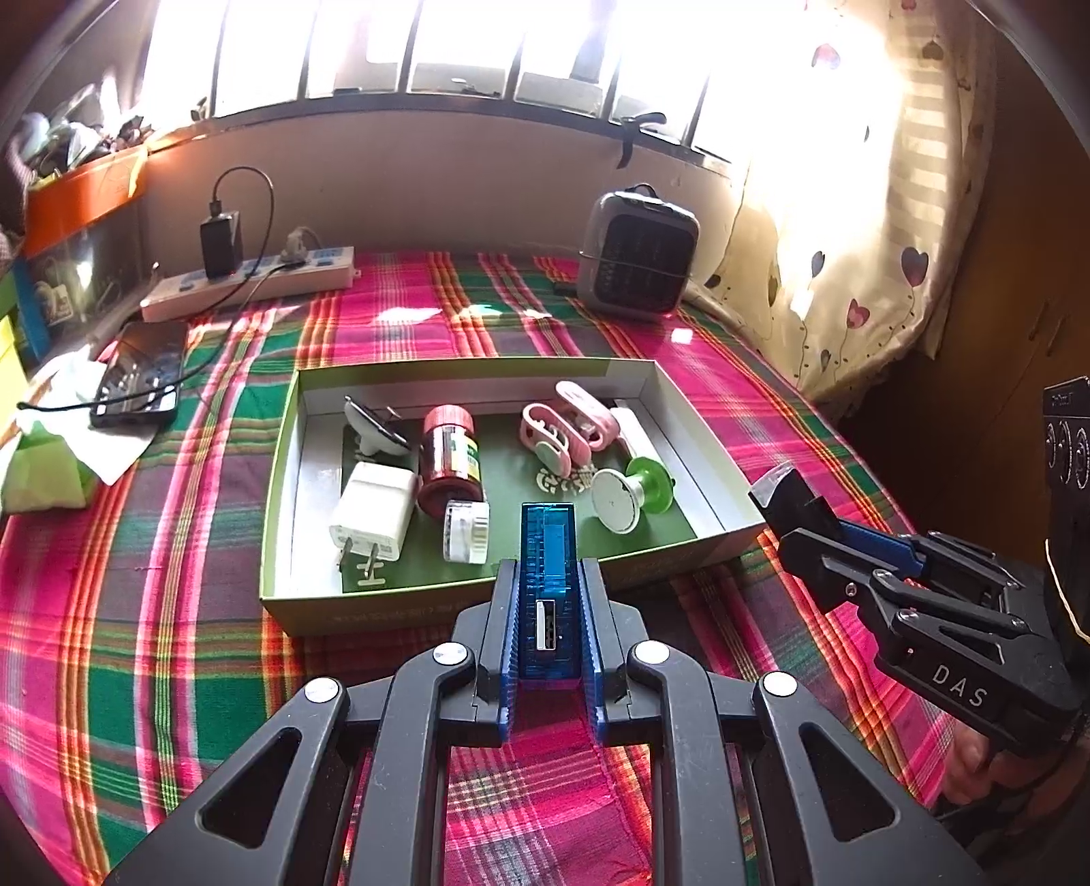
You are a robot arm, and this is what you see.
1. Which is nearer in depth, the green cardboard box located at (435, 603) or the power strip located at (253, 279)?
The green cardboard box is nearer.
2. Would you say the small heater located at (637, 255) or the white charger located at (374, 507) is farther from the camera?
Farther: the small heater
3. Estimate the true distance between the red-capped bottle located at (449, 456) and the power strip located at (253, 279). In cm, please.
33.5 centimeters or so.
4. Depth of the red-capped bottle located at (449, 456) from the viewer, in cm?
It's 19.1 centimeters away.
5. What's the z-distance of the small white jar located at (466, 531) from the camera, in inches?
It's 6.7 inches away.
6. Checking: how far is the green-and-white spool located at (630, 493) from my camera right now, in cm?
The depth is 19.8 centimeters.
